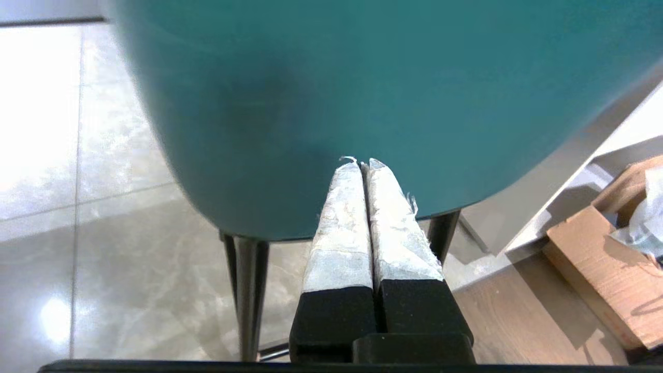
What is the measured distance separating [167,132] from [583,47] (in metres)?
0.257

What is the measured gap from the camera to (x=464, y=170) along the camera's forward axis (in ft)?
0.934

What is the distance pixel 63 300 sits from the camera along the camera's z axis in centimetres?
76.8

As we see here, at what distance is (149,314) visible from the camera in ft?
2.534

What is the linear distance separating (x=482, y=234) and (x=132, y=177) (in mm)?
1017

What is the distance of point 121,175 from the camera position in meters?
1.020

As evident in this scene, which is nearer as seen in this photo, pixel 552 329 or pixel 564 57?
pixel 564 57

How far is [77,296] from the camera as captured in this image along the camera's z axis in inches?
30.66

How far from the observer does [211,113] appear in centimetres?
18.0

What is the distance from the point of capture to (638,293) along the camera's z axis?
73.3 centimetres

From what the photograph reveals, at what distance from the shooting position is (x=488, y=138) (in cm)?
25.3

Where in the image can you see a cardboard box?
(611, 259)

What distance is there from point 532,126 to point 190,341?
779 mm

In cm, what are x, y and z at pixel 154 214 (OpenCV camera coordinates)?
(-50.1, 6.4, 94.9)

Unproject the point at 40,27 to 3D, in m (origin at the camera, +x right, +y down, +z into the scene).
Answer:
(-1.296, -0.734, 1.489)

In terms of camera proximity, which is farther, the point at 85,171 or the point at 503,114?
the point at 85,171

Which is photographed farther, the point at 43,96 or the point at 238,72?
the point at 43,96

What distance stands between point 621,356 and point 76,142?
1666mm
